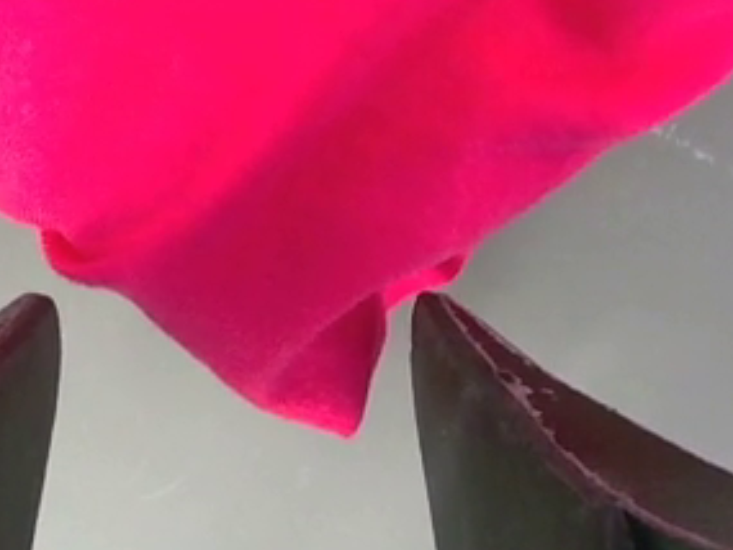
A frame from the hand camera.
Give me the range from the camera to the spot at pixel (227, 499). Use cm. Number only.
21.2

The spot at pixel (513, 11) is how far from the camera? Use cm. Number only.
11.9

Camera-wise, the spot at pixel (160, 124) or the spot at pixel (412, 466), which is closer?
spot at pixel (160, 124)

